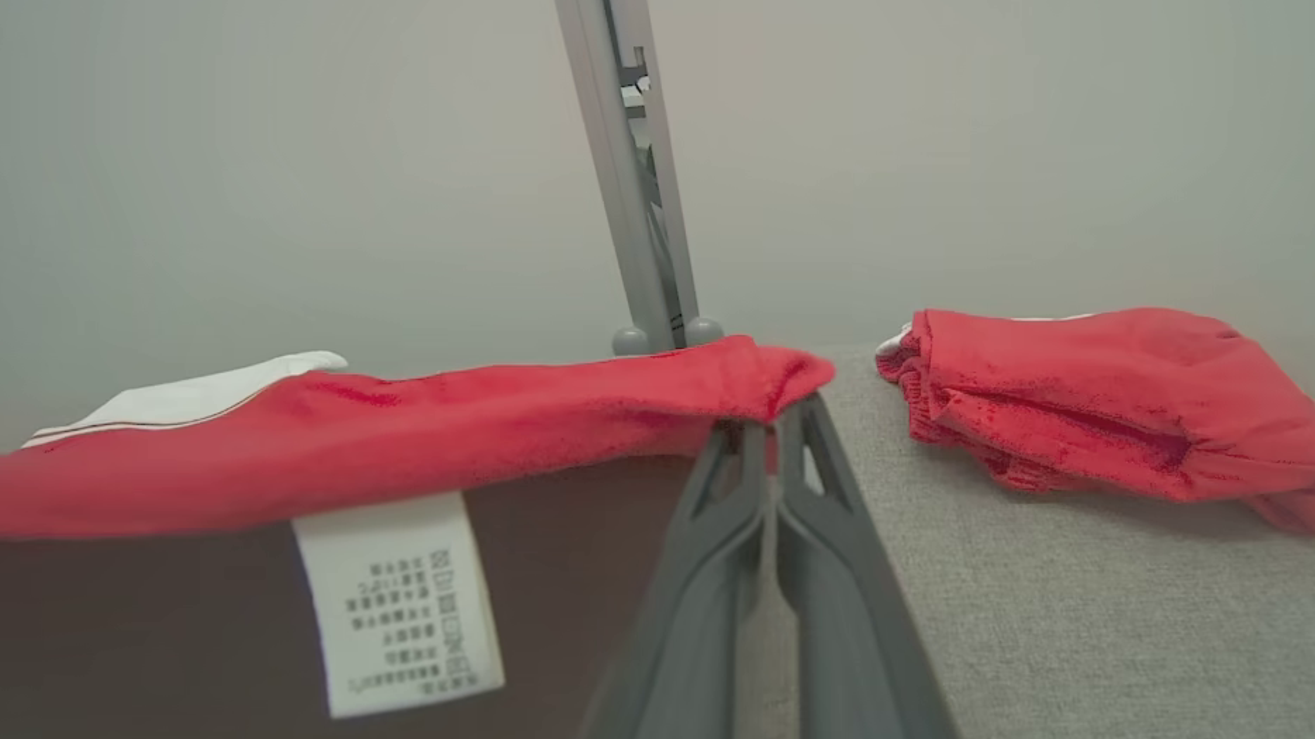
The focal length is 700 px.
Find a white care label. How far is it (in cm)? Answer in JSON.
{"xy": [390, 556], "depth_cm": 9.7}
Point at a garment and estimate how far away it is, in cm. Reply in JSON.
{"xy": [1135, 401], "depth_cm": 24.0}
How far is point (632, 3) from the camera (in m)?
0.569
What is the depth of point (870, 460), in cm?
29.4
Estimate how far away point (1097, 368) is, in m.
0.253
